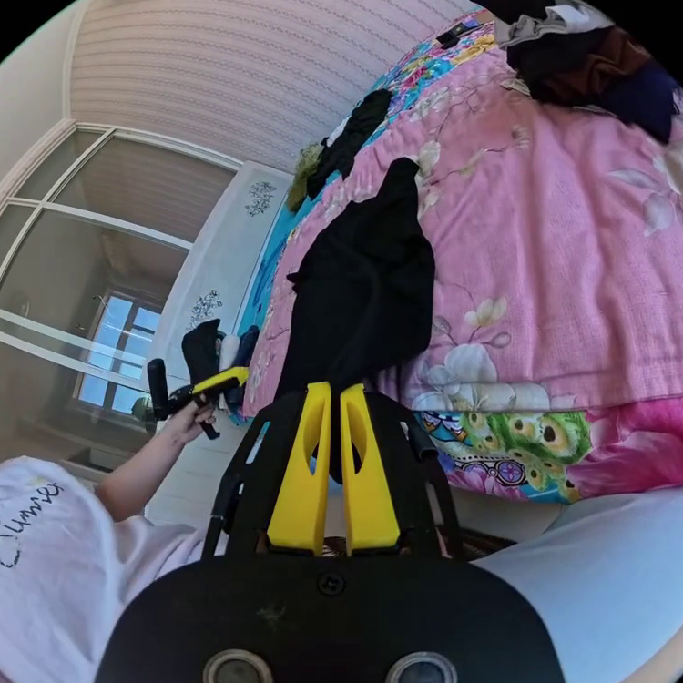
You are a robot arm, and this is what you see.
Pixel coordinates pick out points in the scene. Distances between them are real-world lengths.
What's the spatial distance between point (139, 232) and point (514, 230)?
About 1.86 m.
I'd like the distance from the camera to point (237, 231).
About 1.50 m.
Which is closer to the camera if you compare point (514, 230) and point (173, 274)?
Point (514, 230).
